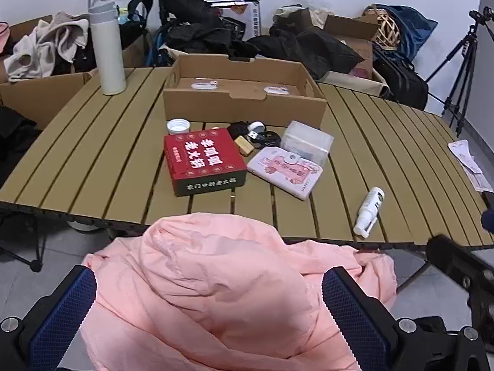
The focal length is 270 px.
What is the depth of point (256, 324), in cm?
18.5
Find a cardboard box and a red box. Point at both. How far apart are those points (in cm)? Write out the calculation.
Cardboard box: pixel (240, 97), depth ~ 46.3 cm
Red box: pixel (204, 161), depth ~ 38.4 cm
Difference across the image ~ 14.3 cm
Depth difference = 46.3 - 38.4 = 7.9 cm
Distance = sqrt(difference across the image**2 + depth difference**2) = sqrt(14.3**2 + 7.9**2) = 16.3 cm
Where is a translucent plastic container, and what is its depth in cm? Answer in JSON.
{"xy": [302, 140], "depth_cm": 41.6}
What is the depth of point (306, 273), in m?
0.262
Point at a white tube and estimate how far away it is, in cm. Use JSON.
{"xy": [104, 15], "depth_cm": 44.4}
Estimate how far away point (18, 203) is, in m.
0.358
